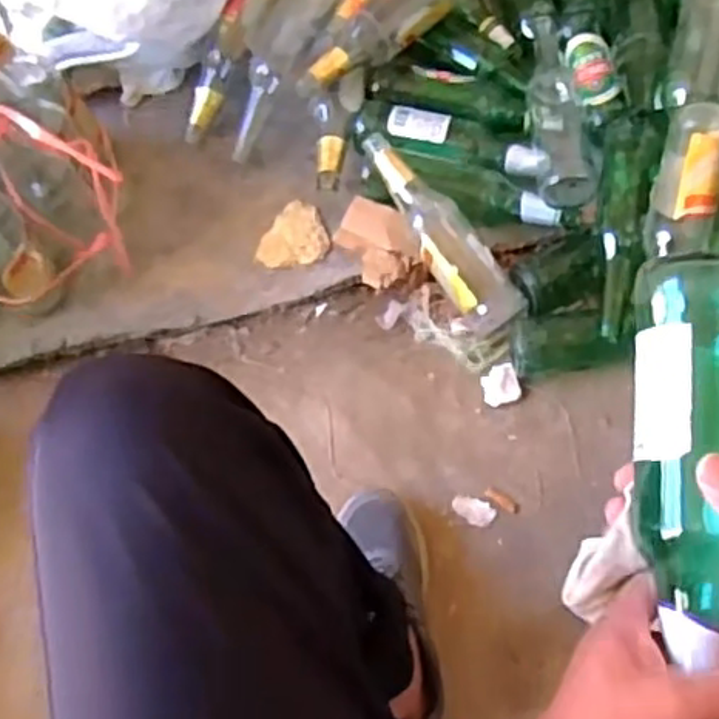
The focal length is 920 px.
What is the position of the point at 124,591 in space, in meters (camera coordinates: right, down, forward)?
(-0.107, 0.108, 0.441)

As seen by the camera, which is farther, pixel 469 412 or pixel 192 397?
pixel 469 412

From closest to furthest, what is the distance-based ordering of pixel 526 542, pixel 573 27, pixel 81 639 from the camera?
pixel 81 639, pixel 526 542, pixel 573 27

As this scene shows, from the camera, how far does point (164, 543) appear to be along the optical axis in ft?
1.435

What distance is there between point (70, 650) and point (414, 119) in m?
0.774

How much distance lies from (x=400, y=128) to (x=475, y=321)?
0.245 metres

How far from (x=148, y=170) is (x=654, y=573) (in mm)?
878

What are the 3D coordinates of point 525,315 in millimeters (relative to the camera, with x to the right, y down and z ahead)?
(187, -49, 1012)

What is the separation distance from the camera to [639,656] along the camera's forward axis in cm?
45.0

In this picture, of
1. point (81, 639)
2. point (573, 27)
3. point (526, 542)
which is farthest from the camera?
point (573, 27)

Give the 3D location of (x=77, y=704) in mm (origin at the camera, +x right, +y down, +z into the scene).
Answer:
(-131, 163, 450)

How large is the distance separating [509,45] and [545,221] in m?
0.265

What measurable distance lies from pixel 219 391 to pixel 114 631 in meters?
0.125

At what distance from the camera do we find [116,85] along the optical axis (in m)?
1.195

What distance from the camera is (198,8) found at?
3.581 feet

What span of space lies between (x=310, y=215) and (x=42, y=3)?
379mm

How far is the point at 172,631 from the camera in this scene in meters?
0.439

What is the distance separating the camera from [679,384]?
0.468m

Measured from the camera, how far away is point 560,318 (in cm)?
98.9

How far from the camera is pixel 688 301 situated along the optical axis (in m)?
0.481

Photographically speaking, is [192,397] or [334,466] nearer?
[192,397]

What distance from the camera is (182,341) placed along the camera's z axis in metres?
1.069

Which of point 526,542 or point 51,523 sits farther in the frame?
point 526,542
